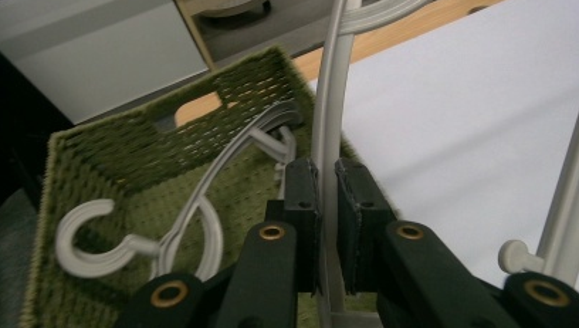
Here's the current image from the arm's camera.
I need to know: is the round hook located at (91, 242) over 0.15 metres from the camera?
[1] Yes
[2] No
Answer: [1] Yes
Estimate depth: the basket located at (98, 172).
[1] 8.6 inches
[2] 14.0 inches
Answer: [2] 14.0 inches
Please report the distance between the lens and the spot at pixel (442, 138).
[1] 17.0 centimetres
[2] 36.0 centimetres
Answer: [2] 36.0 centimetres
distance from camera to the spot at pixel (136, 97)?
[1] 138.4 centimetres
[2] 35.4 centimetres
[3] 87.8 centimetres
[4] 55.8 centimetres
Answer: [1] 138.4 centimetres
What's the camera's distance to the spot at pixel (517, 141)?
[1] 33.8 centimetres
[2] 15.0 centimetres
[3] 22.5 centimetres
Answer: [1] 33.8 centimetres
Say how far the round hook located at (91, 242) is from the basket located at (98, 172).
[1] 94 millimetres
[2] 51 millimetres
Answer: [1] 94 millimetres
